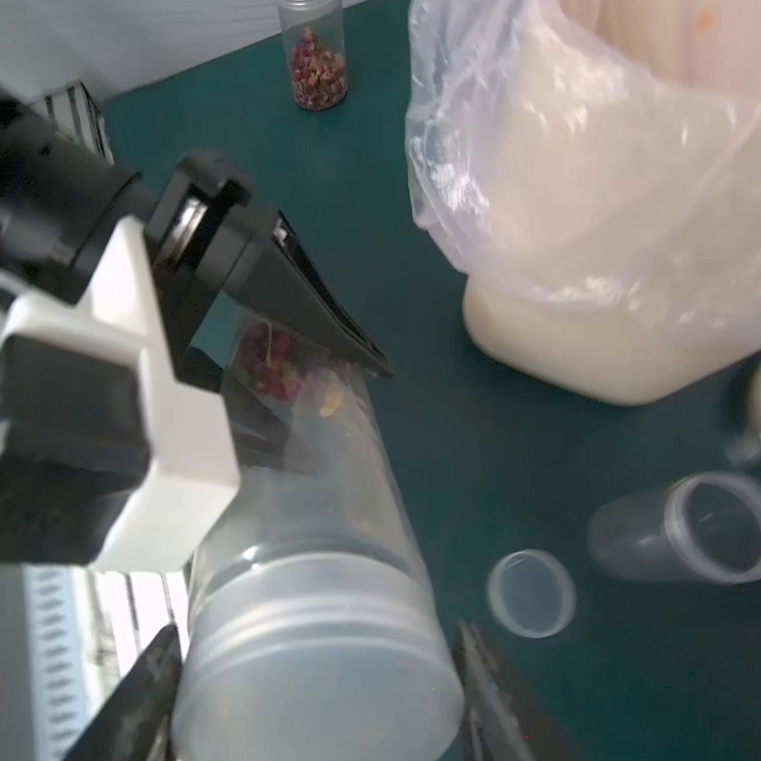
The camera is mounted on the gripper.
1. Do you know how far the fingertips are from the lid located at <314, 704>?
Close to 1.2 centimeters.
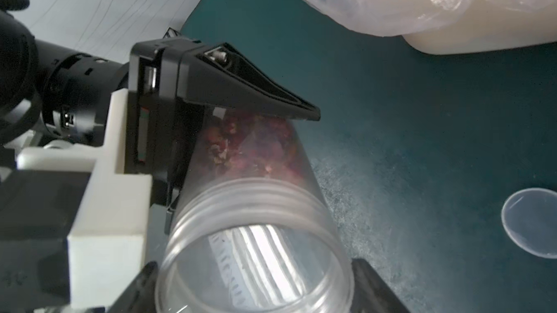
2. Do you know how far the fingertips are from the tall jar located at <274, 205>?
Close to 2.7 centimeters.
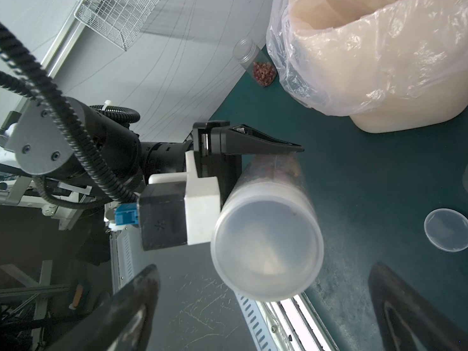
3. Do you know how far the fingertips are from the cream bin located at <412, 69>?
Close to 21.6 centimeters.
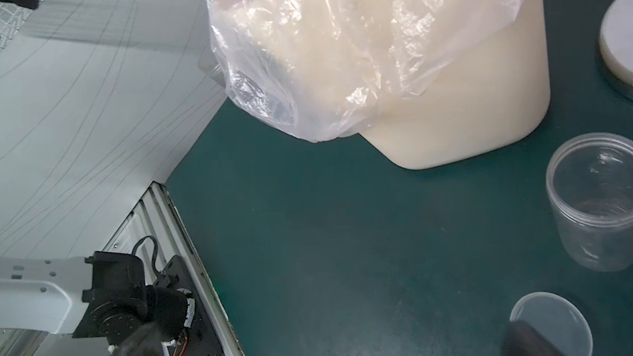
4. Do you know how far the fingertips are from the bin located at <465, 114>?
Close to 24.4 centimeters.
